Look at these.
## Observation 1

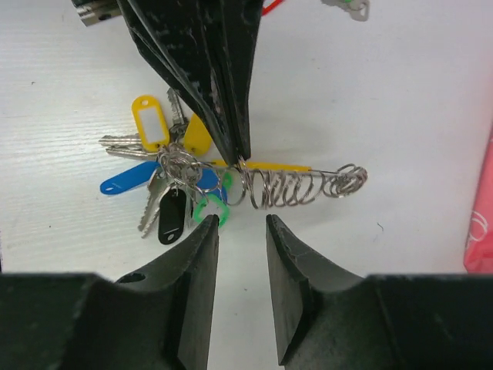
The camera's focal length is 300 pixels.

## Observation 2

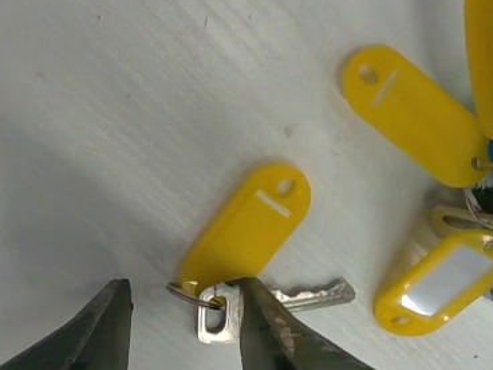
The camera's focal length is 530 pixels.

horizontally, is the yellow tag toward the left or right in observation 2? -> Right.
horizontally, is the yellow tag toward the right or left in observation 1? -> Left.
